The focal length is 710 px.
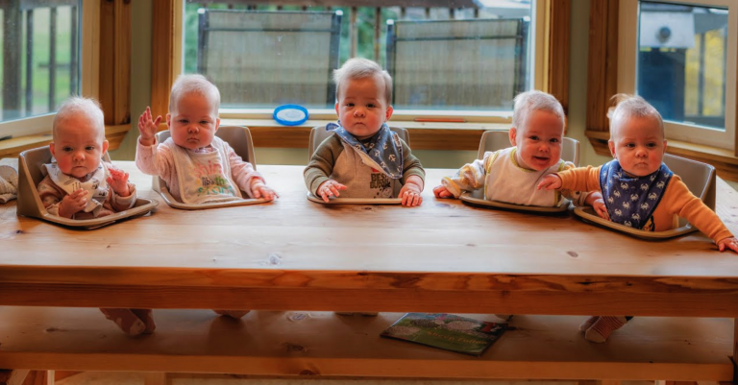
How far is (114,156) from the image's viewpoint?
278cm

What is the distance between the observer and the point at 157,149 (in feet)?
5.75

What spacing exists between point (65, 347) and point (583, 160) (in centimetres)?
204

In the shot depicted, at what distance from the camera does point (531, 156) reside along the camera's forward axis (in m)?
1.71

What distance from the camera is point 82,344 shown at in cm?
150

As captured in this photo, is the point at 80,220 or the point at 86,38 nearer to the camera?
the point at 80,220

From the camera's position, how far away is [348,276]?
1233mm

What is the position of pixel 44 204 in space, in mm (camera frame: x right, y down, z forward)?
(-723, 26, 1580)

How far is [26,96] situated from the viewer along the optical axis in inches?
95.2

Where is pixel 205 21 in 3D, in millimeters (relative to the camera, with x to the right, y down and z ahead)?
(-665, -694, 2877)

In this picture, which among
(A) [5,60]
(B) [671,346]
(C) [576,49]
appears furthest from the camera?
(C) [576,49]

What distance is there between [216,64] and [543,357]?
77.0 inches

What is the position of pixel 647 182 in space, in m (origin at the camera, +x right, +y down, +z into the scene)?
(0.60, -0.02, 1.52)

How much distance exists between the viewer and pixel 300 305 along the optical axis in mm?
1280

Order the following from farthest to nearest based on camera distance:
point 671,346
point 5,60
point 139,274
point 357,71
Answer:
point 5,60 → point 357,71 → point 671,346 → point 139,274

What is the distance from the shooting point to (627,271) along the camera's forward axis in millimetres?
1249

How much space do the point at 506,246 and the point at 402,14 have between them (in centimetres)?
167

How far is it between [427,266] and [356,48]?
1.78m

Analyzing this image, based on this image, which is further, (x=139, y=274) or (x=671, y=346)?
(x=671, y=346)

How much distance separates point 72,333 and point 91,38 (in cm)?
149

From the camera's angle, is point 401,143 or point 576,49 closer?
point 401,143

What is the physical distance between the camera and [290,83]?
2.92 m

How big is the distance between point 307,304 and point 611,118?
0.84m
